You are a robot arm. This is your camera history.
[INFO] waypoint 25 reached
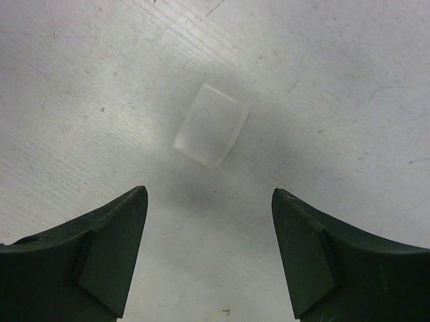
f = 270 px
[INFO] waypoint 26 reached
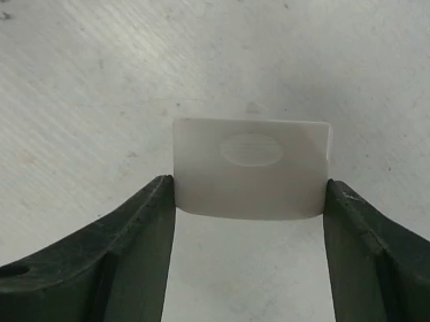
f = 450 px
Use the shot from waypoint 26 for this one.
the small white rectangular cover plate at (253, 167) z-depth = 15 centimeters
